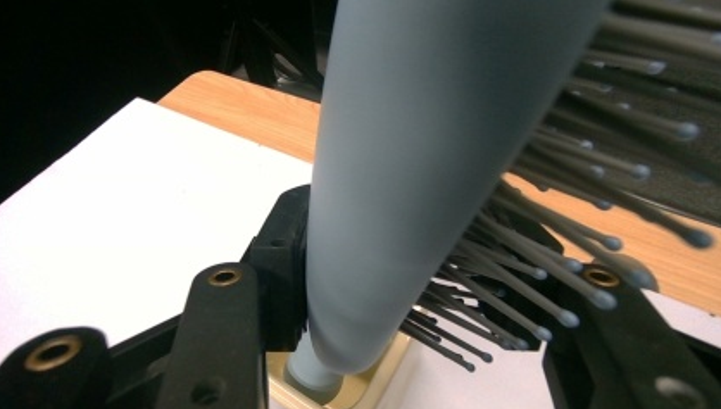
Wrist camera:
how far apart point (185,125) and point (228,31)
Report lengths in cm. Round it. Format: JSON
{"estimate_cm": 107}

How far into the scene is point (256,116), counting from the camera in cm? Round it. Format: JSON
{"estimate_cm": 45}

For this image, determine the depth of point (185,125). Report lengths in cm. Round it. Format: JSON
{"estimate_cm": 42}

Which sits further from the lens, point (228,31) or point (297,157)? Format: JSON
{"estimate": "point (228,31)"}

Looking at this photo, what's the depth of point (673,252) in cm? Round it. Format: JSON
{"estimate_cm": 30}

